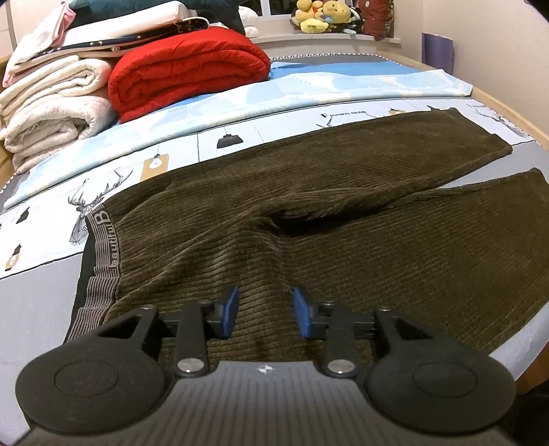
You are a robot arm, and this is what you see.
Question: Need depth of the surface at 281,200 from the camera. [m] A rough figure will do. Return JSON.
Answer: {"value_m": 0.30}

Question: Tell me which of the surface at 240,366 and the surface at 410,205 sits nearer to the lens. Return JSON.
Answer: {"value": "surface at 240,366"}

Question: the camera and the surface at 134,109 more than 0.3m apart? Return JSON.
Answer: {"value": true}

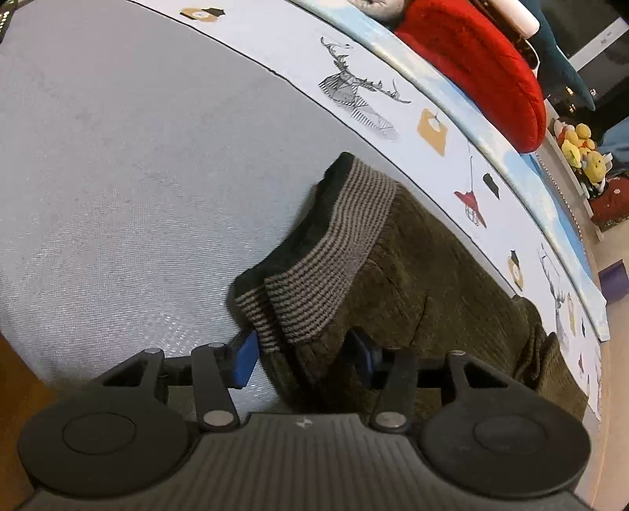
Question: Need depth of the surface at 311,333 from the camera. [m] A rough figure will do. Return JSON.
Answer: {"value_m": 0.15}

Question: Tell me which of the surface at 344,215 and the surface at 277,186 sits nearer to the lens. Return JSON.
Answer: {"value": "surface at 344,215"}

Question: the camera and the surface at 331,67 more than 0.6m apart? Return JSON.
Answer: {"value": false}

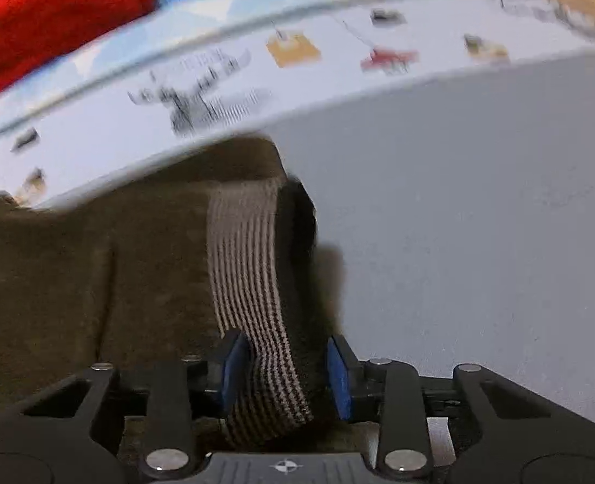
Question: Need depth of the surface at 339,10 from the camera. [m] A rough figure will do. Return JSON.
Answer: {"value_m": 0.63}

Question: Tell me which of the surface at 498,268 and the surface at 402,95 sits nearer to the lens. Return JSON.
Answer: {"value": "surface at 498,268"}

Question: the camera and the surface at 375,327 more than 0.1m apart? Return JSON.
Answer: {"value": true}

